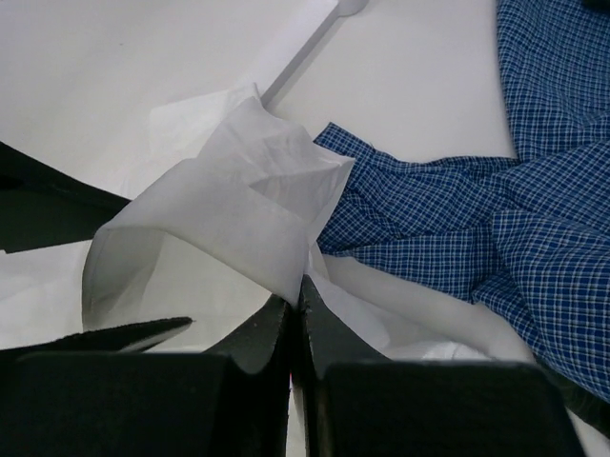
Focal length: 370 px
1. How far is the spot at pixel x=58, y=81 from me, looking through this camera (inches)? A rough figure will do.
14
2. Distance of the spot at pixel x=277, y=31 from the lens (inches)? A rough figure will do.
15
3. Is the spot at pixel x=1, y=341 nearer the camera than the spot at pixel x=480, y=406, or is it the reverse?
spot at pixel x=480, y=406
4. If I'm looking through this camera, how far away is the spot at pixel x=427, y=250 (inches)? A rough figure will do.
13
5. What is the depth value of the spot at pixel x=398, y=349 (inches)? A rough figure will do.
12
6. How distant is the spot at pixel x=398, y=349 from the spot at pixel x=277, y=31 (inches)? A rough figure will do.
13
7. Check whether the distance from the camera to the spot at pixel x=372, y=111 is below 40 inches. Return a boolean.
True
